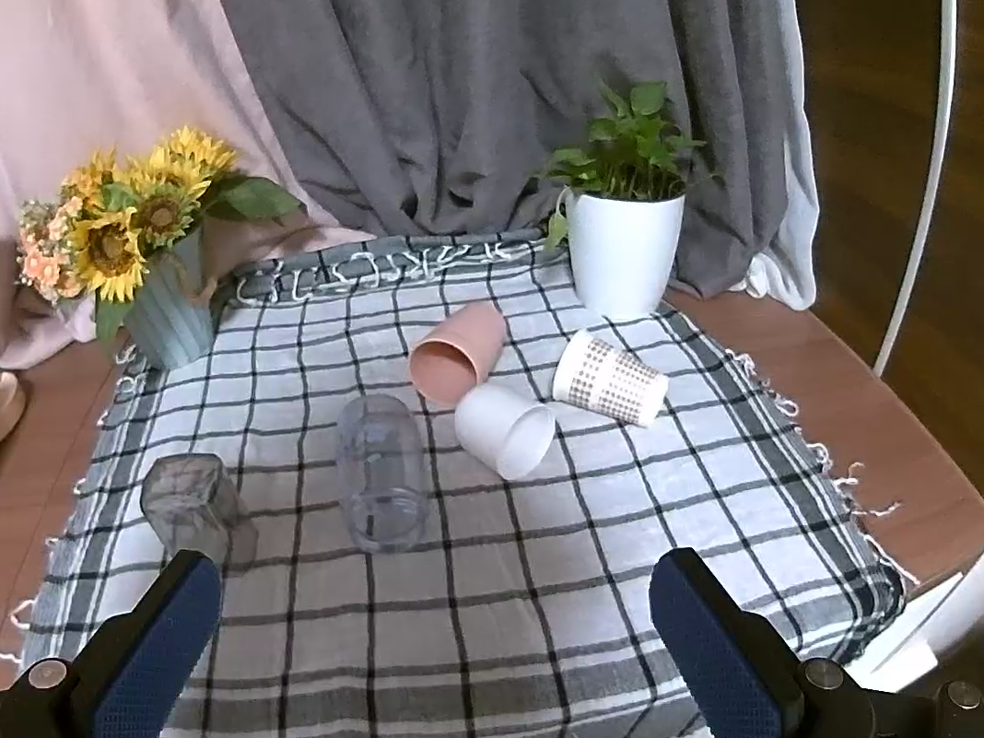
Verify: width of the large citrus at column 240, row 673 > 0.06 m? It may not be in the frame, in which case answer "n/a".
n/a
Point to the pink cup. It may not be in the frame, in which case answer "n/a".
column 459, row 352
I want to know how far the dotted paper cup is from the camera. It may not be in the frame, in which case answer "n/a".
Close to 0.48 m.
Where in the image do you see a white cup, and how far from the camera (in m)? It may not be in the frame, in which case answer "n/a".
column 506, row 427, 0.43 m
